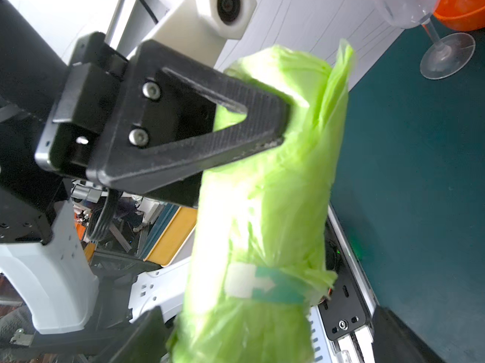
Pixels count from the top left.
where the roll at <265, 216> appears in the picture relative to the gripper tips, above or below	above
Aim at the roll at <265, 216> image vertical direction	up
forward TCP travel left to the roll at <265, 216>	1.4 centimetres
